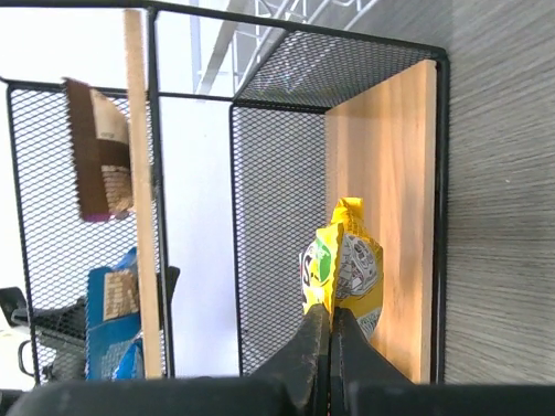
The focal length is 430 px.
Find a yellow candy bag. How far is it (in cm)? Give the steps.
Pixel: (343, 263)
Edges: (301, 268), (382, 268)
Size in pixels = 382 − 301 = 81 px
Physical size ≈ 3.0 cm
Depth = focal length × physical size / size in pixels = 430 × 3.0 / 81 = 15.9 cm
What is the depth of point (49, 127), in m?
0.303
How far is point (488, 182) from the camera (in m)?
0.222
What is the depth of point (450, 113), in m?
0.246
